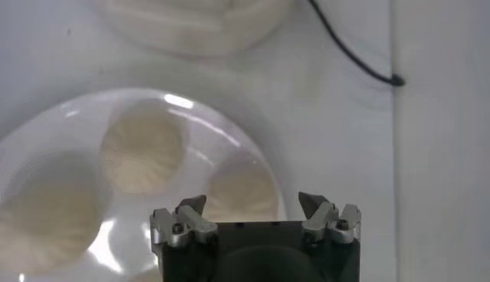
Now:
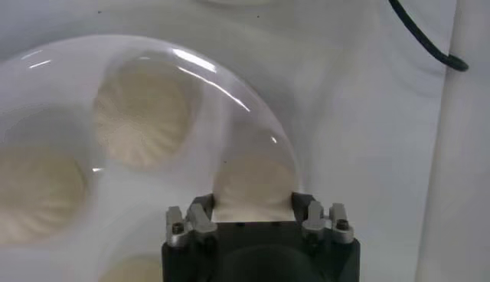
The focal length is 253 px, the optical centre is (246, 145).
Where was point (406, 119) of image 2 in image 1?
[366, 131]
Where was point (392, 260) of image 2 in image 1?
[374, 256]
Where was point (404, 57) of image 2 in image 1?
[355, 81]
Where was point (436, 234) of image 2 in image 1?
[409, 228]
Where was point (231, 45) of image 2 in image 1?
[210, 87]
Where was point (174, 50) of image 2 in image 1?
[164, 97]
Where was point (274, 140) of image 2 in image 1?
[254, 162]
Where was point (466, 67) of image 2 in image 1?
[403, 83]
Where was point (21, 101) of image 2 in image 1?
[41, 151]
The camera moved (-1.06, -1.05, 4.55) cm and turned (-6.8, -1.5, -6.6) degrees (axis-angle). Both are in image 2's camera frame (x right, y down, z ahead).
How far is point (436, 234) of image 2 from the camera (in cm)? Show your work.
Same point in image 1: (409, 228)
Lens distortion: small
Corrected for the turn = (409, 228) rotated by (6.8, 1.5, 6.6) degrees = (404, 215)
Disparity in x = 404 − 436 = -32 px
Pixels from centre = 404 − 246 = 158 px
Depth = (focal length × move right − pixels from centre × move ahead) / disparity = (253 × (-1.06) − 158 × 4.55) / (-32) = (-268.18 − 718.9) / (-32) = -987.08 / (-32) = 30.8 cm
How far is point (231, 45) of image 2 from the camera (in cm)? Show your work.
Same point in image 1: (210, 87)
Lens distortion: small
Corrected for the turn = (210, 87) rotated by (6.8, 1.5, 6.6) degrees = (224, 51)
Disparity in x = 224 − 231 = -7 px, too small to triangulate
Depth ≈ 25.6 cm
